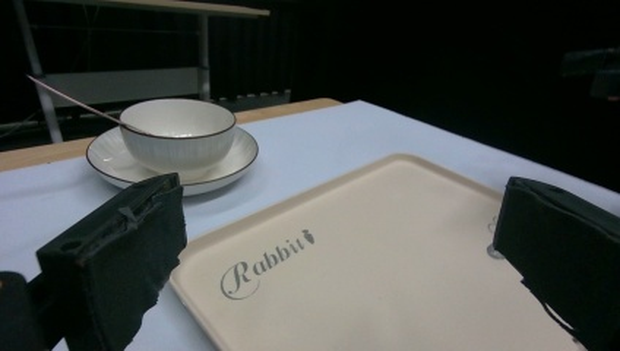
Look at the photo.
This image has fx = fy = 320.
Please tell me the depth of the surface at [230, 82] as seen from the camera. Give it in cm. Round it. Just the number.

249

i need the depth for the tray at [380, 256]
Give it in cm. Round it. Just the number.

29

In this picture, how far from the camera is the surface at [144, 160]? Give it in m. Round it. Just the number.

0.30

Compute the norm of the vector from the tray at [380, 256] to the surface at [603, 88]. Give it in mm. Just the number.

262

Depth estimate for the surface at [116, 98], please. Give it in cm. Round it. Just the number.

161

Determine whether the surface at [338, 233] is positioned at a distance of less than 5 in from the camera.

No.

